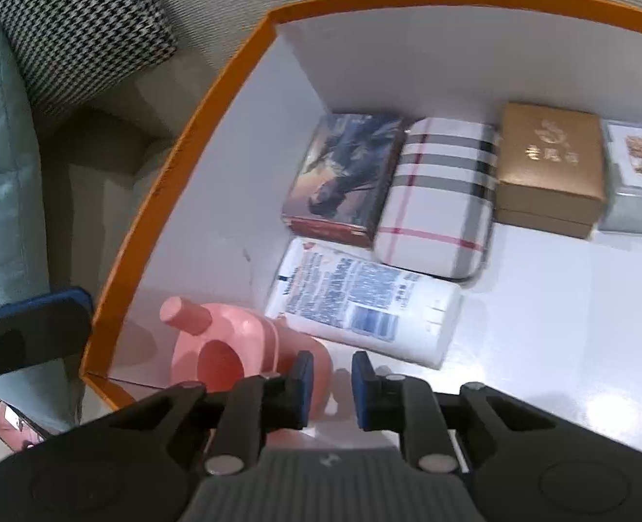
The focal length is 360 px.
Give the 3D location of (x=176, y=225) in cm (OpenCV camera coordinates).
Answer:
(-6.6, -1.7, 15.3)

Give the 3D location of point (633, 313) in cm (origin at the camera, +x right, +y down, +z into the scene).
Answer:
(16.1, 2.5, 13.1)

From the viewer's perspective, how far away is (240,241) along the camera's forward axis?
193mm

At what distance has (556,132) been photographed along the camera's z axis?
143 millimetres

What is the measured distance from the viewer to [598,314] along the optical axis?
141 millimetres

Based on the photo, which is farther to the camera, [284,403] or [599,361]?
[599,361]

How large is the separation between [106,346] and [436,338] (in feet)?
0.48

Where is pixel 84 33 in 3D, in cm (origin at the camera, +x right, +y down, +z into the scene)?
(-17.1, -16.5, 17.5)

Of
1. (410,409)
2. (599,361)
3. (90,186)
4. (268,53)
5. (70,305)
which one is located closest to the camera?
(410,409)

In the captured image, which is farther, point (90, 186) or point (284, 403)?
point (90, 186)

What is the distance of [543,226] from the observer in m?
0.17

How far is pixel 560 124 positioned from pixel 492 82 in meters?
0.04

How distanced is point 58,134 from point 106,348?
1.143 ft

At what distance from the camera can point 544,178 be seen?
140 millimetres

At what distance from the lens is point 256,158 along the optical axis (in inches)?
7.54

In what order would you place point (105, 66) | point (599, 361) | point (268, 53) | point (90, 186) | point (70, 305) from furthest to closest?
point (90, 186) > point (105, 66) > point (268, 53) > point (599, 361) > point (70, 305)

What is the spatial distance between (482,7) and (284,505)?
0.612 feet

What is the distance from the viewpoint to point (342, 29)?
0.16 metres

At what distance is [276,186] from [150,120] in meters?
0.24

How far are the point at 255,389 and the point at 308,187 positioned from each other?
0.488 ft

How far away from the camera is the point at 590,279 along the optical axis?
149 mm

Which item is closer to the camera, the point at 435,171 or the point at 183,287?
the point at 183,287

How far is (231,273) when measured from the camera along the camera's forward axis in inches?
7.51
